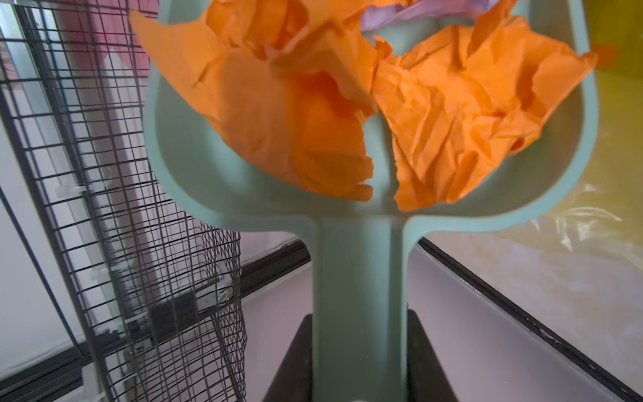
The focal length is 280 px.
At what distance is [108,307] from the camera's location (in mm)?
346

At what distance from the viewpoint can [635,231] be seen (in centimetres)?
26.1

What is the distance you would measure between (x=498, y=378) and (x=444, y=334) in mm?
80

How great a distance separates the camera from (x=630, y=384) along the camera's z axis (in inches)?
11.99

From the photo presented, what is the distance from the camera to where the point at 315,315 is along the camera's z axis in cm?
8.1

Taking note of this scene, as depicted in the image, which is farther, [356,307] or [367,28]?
[367,28]

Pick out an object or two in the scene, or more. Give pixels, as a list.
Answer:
- dustpan (357,270)

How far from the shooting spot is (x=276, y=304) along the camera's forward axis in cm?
45.1

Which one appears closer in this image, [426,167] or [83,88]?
[426,167]

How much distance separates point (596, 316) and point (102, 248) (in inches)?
21.69

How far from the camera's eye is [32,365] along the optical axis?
1.129 ft

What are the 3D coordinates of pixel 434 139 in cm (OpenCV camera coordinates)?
(3.7, -1.9, 8.7)

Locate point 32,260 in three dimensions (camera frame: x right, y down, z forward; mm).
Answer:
(-262, 48, 298)

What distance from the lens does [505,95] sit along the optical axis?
0.085 m

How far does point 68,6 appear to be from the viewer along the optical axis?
0.718 feet

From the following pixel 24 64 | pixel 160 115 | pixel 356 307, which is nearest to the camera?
pixel 356 307

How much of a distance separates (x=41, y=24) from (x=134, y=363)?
31.5cm

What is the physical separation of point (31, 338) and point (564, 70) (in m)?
0.479
